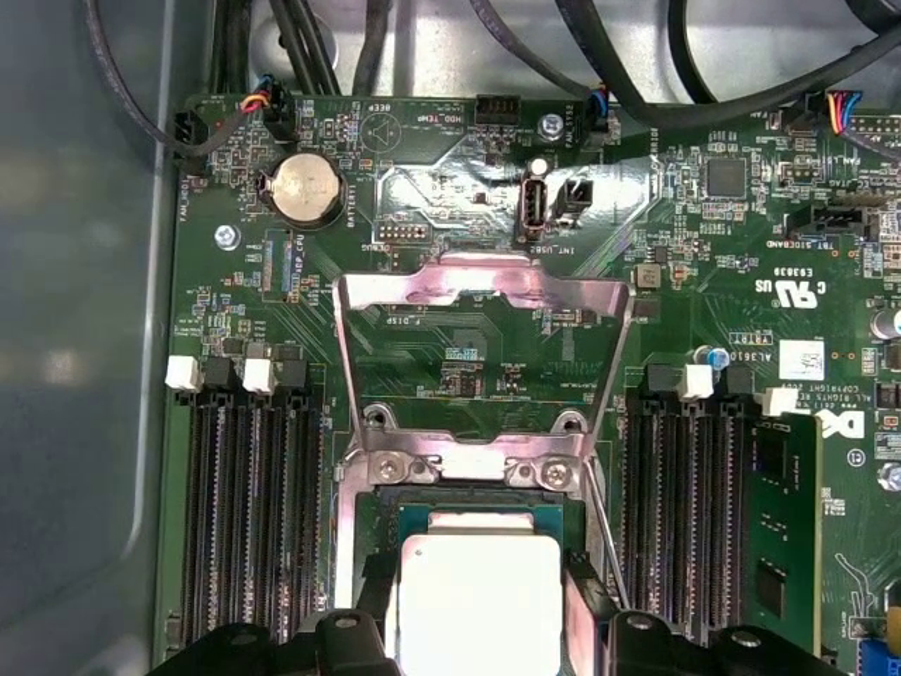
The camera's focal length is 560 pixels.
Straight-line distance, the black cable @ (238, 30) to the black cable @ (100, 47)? Approximately 68 mm
